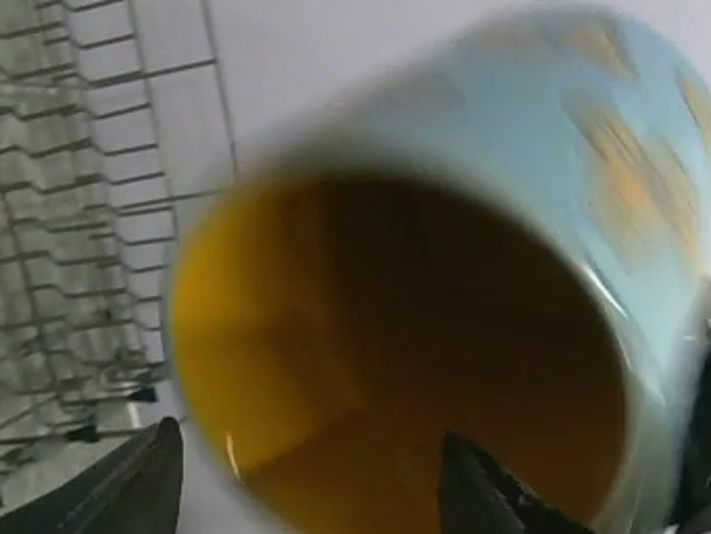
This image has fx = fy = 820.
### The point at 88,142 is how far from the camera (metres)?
0.758 metres

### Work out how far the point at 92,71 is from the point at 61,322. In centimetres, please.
23.8 centimetres

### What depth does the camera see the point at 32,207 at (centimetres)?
69.2 centimetres

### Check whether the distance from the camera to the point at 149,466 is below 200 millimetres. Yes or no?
yes

